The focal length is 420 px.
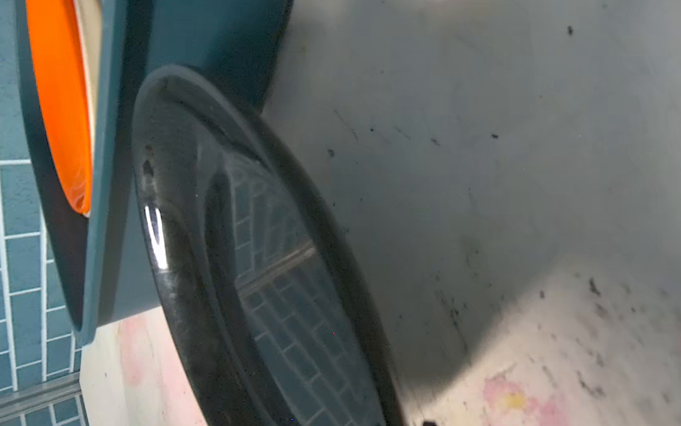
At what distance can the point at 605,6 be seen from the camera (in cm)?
9.0

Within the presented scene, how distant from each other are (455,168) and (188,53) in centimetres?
10.7

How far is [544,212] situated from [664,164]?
1.19 inches

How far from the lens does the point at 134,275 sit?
0.231 meters

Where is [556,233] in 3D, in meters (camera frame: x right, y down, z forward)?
(0.058, 0.005, 0.105)

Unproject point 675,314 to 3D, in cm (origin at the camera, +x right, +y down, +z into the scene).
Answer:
(7.6, 2.2, 8.5)

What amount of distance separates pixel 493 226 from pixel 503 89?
37 millimetres

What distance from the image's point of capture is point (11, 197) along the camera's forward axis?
56.4 cm

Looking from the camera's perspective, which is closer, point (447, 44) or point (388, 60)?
point (447, 44)

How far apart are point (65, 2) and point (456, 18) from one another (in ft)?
0.691

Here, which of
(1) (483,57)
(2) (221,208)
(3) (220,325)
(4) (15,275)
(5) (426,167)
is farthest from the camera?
(4) (15,275)

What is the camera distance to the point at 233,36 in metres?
0.171

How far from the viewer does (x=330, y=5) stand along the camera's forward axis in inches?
6.58

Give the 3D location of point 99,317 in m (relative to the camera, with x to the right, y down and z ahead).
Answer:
(-0.120, 0.049, 0.233)

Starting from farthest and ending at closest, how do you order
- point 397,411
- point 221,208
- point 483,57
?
point 221,208 > point 483,57 > point 397,411

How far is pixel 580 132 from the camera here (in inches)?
3.82

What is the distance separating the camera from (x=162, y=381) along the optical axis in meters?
0.427

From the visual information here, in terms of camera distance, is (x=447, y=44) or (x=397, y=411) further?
(x=447, y=44)

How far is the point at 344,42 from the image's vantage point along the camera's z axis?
16.3 centimetres

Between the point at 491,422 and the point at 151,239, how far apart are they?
0.469 feet

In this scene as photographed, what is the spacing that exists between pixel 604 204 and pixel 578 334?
3.3cm

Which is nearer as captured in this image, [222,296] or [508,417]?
[508,417]

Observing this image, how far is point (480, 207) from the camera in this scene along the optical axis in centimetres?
12.2
